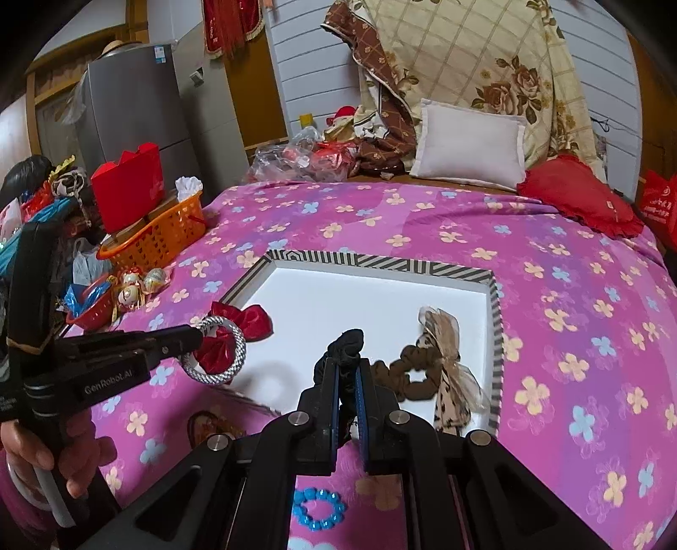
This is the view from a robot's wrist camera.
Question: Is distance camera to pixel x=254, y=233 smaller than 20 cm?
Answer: no

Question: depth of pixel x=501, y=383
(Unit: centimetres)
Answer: I'd say 17.3 cm.

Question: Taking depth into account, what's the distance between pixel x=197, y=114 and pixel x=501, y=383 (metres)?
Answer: Around 1.991 m, point to point.

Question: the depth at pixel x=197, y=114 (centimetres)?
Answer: I'd estimate 121.1 cm.

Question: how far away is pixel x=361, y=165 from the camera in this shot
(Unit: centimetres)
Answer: It's 86.7 cm away.

